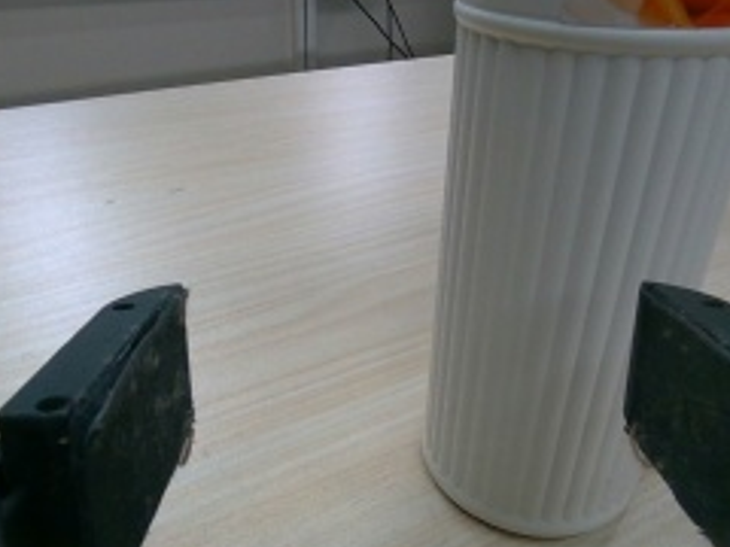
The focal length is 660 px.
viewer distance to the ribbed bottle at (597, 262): 0.13 m
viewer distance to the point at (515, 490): 0.15 m
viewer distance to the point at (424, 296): 0.25 m
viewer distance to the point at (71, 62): 1.42 m
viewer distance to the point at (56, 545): 0.07 m
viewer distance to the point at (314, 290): 0.26 m
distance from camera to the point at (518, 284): 0.13 m
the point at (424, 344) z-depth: 0.23 m
